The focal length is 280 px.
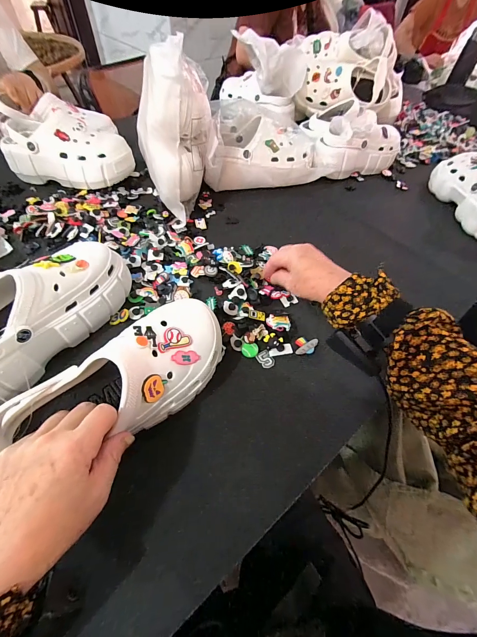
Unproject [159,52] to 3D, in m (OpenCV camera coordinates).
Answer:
(-0.111, -0.375, 0.400)

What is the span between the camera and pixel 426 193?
692mm

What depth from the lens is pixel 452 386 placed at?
0.263 m

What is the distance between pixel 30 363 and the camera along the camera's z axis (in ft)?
1.113

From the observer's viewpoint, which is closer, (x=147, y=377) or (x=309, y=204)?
(x=147, y=377)

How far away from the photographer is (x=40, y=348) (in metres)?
0.343

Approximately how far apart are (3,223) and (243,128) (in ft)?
1.728

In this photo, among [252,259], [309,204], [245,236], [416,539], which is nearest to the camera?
[252,259]

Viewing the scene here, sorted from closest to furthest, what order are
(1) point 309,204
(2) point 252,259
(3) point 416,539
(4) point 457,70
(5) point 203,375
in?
(5) point 203,375 → (2) point 252,259 → (1) point 309,204 → (3) point 416,539 → (4) point 457,70

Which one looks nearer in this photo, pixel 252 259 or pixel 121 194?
pixel 252 259

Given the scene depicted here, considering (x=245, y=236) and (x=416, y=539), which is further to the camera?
(x=416, y=539)

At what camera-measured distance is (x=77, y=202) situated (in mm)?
555

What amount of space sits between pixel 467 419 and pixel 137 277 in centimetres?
45.5

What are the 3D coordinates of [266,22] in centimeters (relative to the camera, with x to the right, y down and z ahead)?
(11.2, -118.2, 113.3)

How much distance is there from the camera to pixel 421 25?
72.46 inches

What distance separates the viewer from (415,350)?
11.19 inches

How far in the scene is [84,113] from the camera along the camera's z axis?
64.1cm

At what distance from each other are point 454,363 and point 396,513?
2.573 feet

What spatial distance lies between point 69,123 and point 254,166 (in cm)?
37.9

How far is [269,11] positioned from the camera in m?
1.107

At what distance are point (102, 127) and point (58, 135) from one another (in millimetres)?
129

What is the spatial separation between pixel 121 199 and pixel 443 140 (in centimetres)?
96.5

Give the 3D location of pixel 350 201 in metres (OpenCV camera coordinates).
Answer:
(0.259, -0.272, 0.656)
